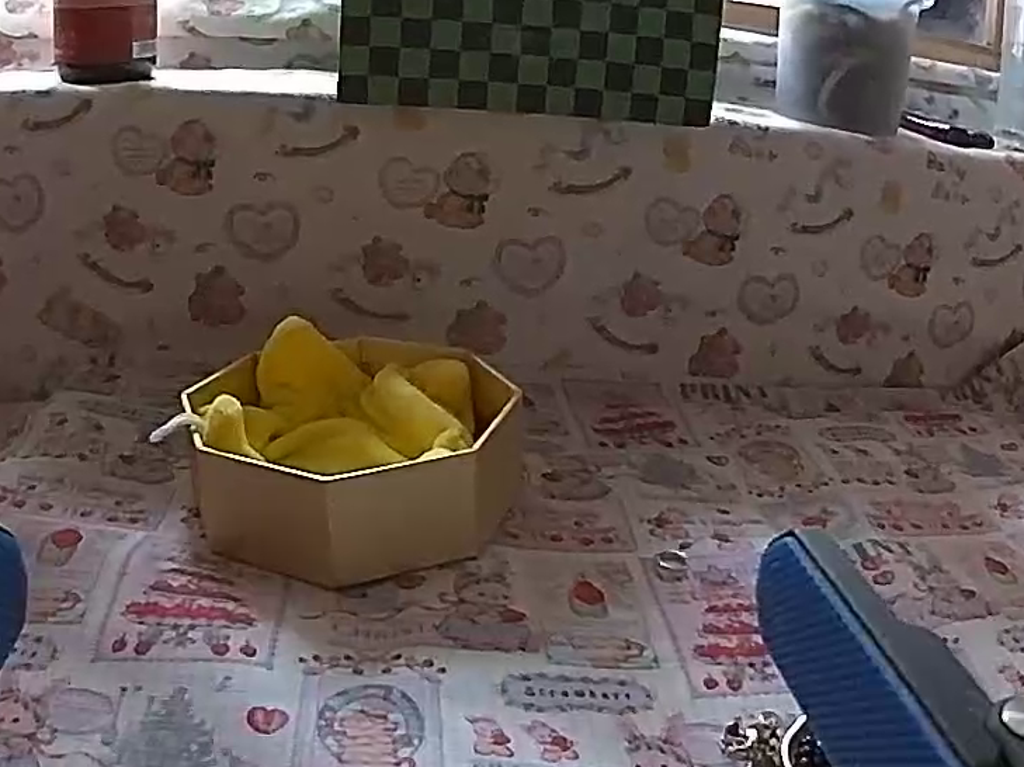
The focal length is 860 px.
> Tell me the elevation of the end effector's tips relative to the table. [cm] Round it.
11cm.
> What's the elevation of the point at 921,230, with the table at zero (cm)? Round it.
9cm.
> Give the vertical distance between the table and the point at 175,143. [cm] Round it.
12cm.
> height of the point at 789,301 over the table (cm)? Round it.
5cm.
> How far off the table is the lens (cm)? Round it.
18cm.
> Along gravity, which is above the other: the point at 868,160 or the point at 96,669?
The point at 868,160.
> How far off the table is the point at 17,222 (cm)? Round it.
8cm.
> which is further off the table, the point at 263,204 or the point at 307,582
The point at 263,204.
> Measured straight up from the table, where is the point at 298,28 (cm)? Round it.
17cm.
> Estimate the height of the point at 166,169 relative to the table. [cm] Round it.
11cm.
